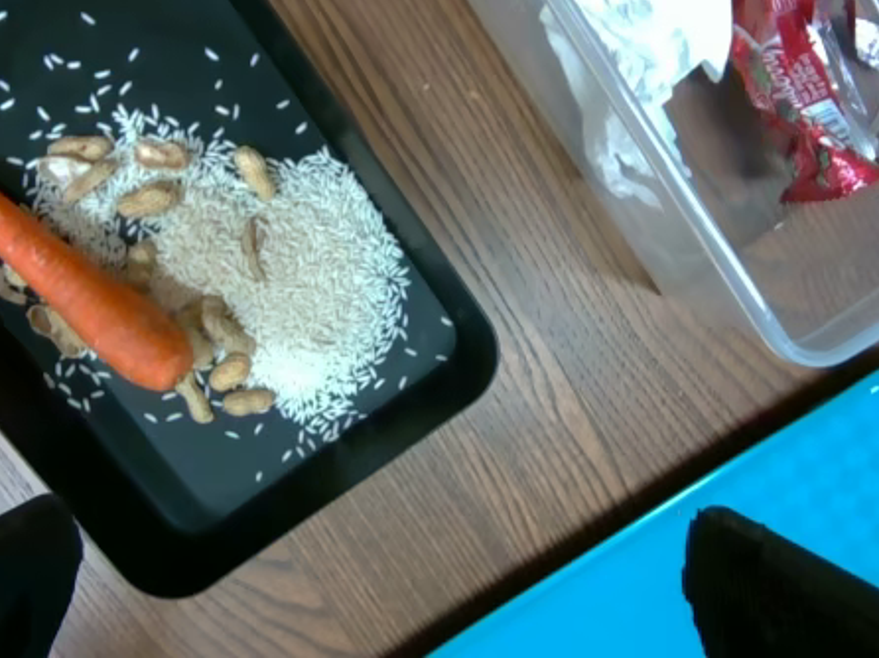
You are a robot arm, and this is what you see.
Relative to the camera, the black tray near (152, 517) sits at a depth of 0.304 meters.
The off-center distance of the carrot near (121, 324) from the gripper centerline is 0.108 meters left.
The horizontal and vertical correction to target the red wrapper is 0.169 meters right and 0.021 meters up.
In the pointing direction, the distance still to close between the jaws and the red wrapper is 0.175 meters.
Moving straight along its axis, the tool tip reaches the level of the carrot after 0.161 meters.
Along the gripper's pointing direction, the teal tray near (876, 481) lies ahead of the fingertips by 0.185 meters.
The lateral shift required before the jaws line up with the black tray near (152, 517) is 0.111 meters left.
To line up with the teal tray near (876, 481), the gripper must shift right.
